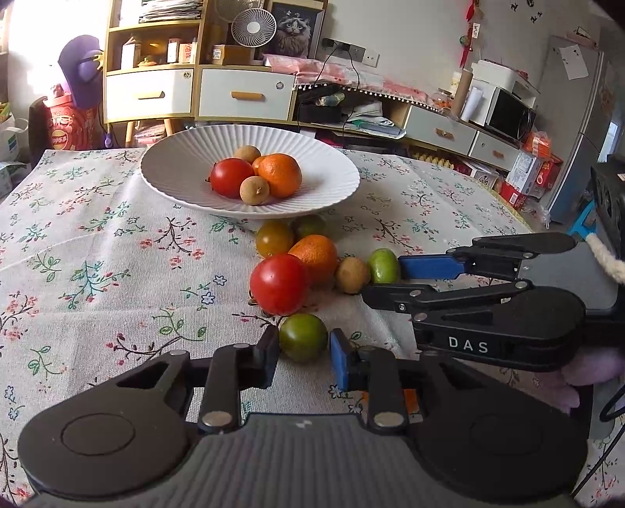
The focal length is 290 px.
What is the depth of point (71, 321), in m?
0.14
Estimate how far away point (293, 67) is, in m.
0.93
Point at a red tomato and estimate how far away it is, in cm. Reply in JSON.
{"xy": [278, 283], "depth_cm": 16.2}
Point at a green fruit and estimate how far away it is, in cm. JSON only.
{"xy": [302, 332], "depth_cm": 14.6}
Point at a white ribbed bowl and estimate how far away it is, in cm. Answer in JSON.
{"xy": [176, 166], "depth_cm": 25.5}
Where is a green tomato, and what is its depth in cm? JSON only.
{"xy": [309, 224], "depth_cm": 22.5}
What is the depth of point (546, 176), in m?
1.35
